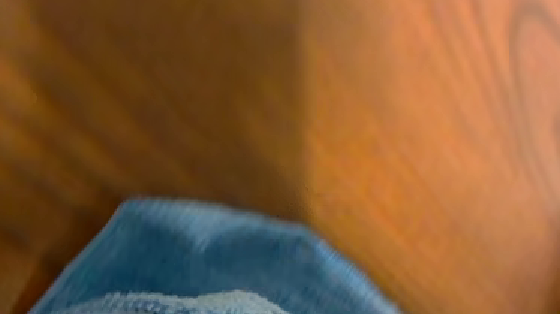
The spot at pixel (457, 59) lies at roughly 25 cm from the camera.
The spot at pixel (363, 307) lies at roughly 21 cm from the camera.
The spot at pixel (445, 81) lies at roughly 24 cm from the camera.
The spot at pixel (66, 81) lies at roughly 12 cm from the camera.
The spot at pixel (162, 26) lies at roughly 14 cm from the camera.
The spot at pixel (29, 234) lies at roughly 12 cm from the camera.
